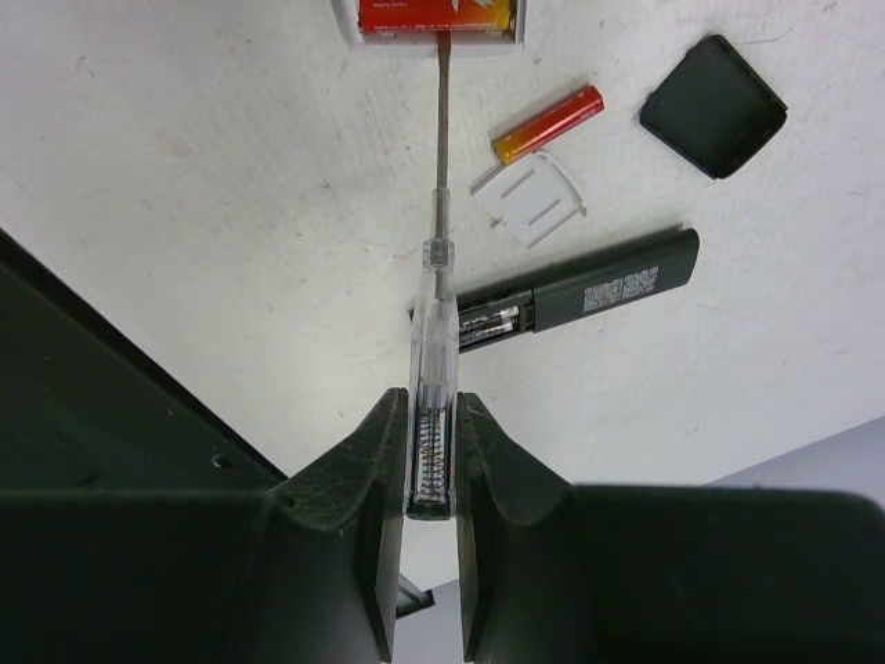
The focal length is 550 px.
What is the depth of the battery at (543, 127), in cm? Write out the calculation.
True size: about 4.3 cm
Edge pixels: (498, 155), (600, 94)
Apparent size = sqrt((600 - 498)^2 + (155 - 94)^2) = 119 px
Depth = focal length * true size / apparent size = 550 * 4.3 / 119 = 19.9 cm
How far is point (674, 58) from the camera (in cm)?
20.7
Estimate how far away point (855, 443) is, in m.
0.666
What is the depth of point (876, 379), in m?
0.551
